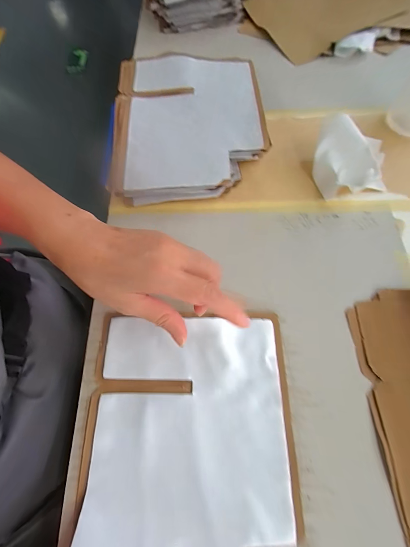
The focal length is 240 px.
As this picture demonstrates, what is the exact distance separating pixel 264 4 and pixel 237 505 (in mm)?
799

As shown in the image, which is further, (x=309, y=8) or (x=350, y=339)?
(x=309, y=8)

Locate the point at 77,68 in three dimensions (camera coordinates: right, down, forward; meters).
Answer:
(-0.861, -1.387, 1.616)

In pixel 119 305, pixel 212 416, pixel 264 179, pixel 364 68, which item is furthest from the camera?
pixel 364 68

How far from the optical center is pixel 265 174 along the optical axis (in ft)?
1.09

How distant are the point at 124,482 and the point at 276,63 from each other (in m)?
0.61

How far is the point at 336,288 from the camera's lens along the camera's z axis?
27.3 cm

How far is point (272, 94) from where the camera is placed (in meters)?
0.43

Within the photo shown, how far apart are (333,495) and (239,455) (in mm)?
87

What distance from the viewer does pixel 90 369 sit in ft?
0.83

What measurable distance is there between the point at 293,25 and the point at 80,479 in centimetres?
85.5

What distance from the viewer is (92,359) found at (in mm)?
255

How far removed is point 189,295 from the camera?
181 mm

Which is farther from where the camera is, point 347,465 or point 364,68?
point 364,68

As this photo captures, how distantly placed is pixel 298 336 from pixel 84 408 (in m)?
0.23

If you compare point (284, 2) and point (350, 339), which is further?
point (284, 2)

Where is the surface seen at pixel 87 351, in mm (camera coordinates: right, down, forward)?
(-126, 84, 258)

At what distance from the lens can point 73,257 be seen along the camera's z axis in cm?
18.2

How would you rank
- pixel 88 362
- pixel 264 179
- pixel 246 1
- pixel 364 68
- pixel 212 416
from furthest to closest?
1. pixel 246 1
2. pixel 364 68
3. pixel 264 179
4. pixel 88 362
5. pixel 212 416

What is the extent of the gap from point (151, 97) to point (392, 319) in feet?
1.40

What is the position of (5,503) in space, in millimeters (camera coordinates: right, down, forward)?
(-187, 215, 224)

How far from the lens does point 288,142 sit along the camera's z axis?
1.156ft

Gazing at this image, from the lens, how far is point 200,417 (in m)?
0.23
